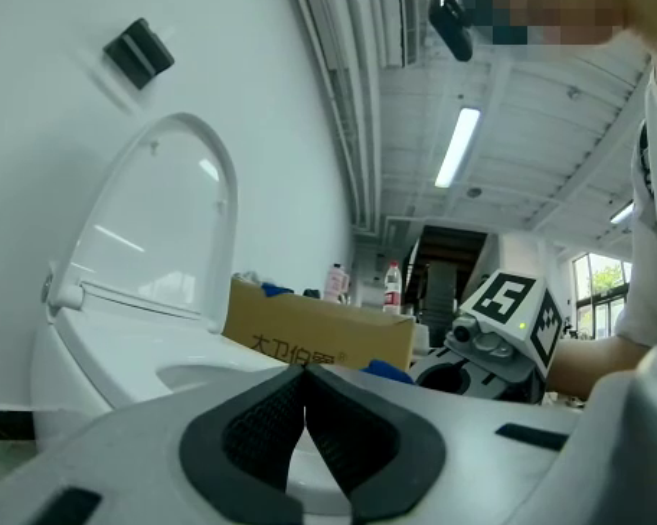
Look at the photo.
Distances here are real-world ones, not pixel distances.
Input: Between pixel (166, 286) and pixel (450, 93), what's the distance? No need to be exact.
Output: Around 2.7 metres, point to point.
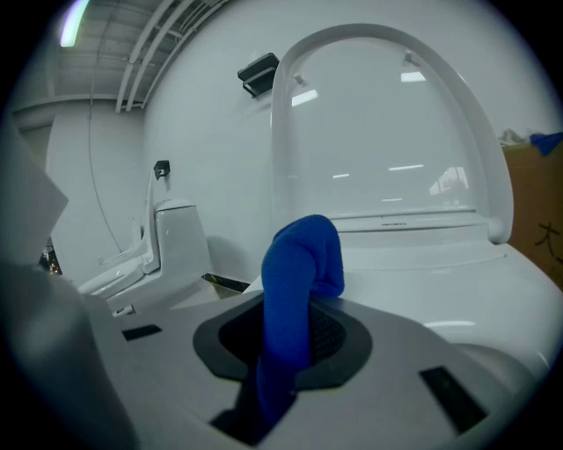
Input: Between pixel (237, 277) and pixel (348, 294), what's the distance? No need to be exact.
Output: Around 0.8 metres, point to point.
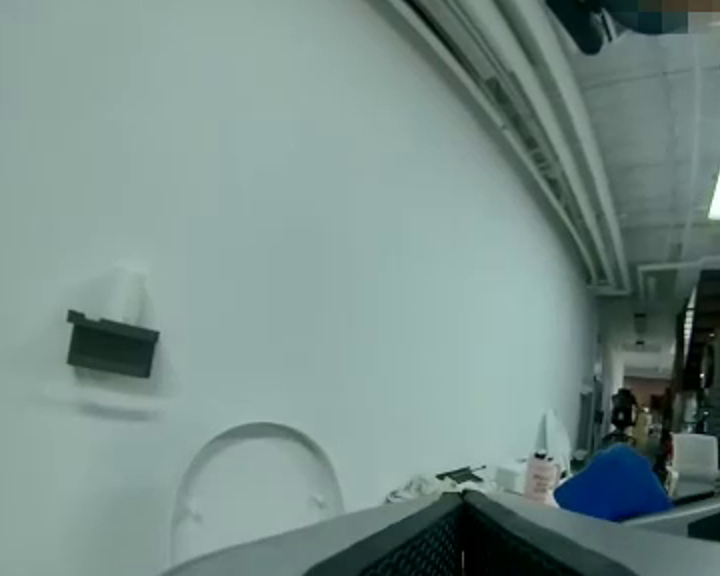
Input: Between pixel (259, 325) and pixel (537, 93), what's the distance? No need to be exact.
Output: Around 1.5 metres, point to point.
